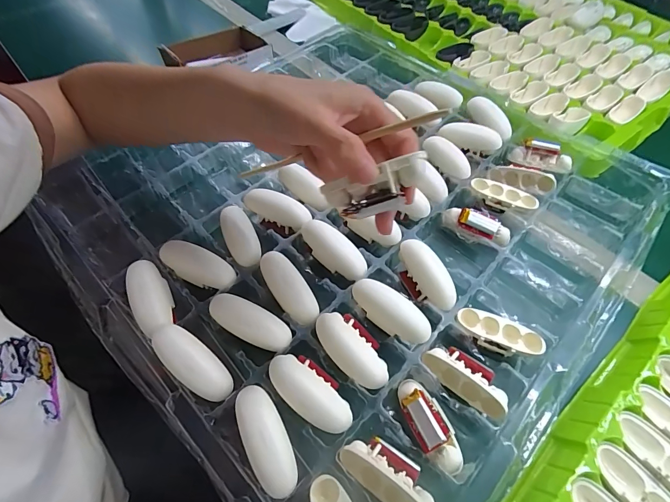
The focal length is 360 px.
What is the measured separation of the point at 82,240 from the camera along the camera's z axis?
1.074ft

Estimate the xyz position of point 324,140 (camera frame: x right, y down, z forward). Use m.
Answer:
(-0.005, -0.059, 0.189)

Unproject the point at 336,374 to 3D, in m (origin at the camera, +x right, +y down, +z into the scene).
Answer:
(0.001, 0.092, 0.265)

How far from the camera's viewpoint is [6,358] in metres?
0.21

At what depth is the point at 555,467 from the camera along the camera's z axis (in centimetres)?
23.8

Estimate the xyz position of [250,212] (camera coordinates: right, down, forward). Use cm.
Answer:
(-7.9, -3.6, 33.5)

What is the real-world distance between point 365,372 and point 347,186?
138 mm

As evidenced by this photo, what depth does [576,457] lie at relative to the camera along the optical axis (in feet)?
0.76

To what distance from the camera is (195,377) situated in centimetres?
24.7

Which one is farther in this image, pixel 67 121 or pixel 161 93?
pixel 67 121

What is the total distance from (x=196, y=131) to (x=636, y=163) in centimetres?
41.5

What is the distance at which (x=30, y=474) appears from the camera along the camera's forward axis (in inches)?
8.17

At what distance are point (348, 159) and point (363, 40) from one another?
42.0 centimetres

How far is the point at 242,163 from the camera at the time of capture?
391 mm

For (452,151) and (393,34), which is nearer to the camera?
(452,151)

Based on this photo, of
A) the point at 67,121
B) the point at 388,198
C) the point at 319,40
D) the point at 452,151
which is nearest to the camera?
the point at 388,198

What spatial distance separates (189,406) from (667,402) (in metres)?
0.34

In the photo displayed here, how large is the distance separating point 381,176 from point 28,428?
0.25m

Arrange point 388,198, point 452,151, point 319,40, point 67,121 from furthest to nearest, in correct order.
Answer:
1. point 319,40
2. point 452,151
3. point 67,121
4. point 388,198

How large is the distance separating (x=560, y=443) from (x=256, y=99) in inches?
11.89

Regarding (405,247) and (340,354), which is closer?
(340,354)

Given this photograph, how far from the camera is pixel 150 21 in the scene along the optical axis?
29.65 inches

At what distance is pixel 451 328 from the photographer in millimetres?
297
